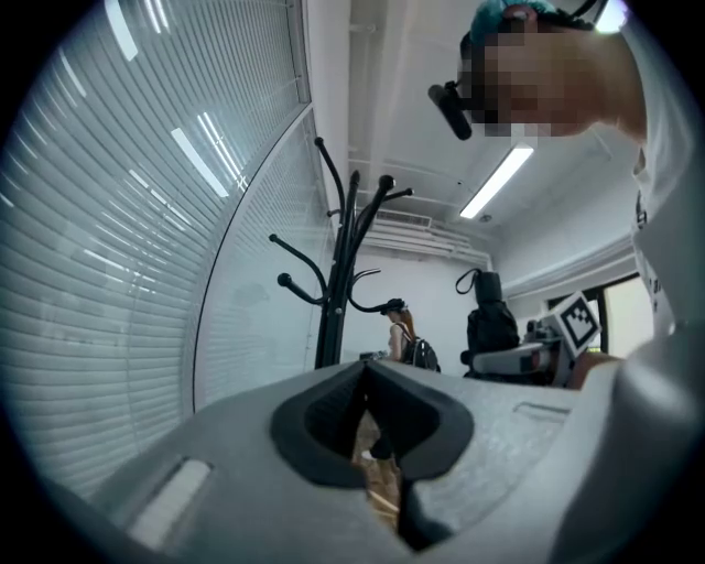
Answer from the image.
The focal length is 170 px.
How far away does the coat rack sit from the point where this was shot?
Answer:
I'd estimate 34.6cm.
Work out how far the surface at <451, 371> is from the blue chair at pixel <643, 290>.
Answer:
This photo doesn't show any blue chair.
